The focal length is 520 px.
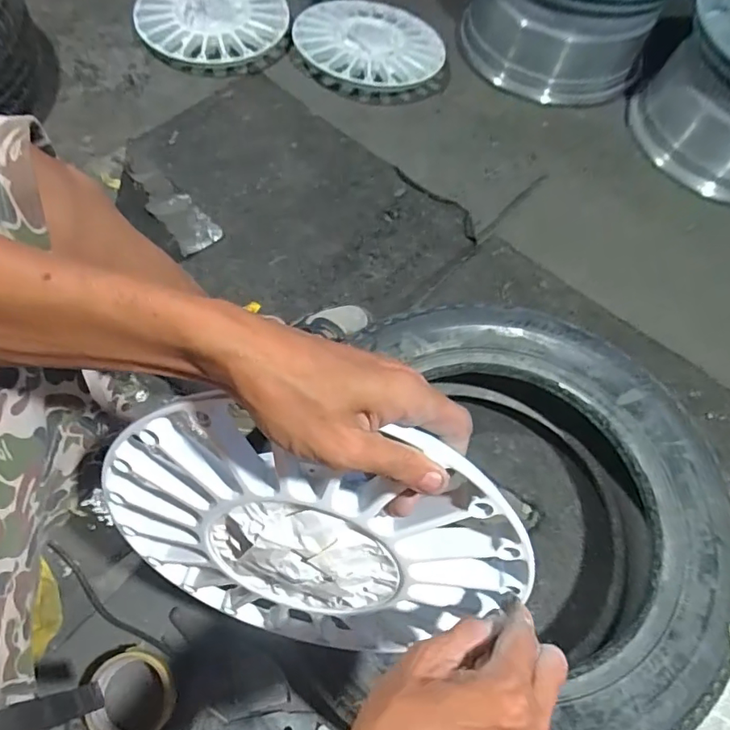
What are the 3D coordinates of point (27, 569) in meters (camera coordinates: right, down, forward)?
(-0.253, 0.154, 0.351)

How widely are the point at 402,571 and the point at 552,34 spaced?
116.8 centimetres

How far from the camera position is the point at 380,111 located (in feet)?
3.59

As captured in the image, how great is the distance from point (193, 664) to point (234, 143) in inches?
35.22

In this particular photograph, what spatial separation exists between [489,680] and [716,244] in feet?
3.31

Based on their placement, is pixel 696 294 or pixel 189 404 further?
pixel 696 294

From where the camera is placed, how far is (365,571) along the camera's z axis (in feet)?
1.16

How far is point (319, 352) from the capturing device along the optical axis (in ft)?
0.80

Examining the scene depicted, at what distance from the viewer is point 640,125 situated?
117.7 cm

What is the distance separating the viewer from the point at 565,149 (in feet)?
3.60

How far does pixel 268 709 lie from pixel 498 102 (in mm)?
1194

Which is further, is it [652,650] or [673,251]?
[673,251]

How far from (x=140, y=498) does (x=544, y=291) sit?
2.483 ft

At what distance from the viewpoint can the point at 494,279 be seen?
915 mm

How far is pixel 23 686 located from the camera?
33.4 centimetres

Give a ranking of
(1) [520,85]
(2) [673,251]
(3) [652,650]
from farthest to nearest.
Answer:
1. (1) [520,85]
2. (2) [673,251]
3. (3) [652,650]

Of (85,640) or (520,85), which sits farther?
(520,85)

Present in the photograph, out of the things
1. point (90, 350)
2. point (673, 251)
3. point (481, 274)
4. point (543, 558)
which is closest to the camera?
point (90, 350)

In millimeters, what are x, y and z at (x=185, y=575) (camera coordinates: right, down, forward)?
(-164, 191, 438)

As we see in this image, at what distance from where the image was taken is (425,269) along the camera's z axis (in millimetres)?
892

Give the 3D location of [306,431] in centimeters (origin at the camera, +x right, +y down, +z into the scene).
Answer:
(-2.8, 3.2, 23.6)

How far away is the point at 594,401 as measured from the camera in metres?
0.67

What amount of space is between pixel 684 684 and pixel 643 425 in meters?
0.28
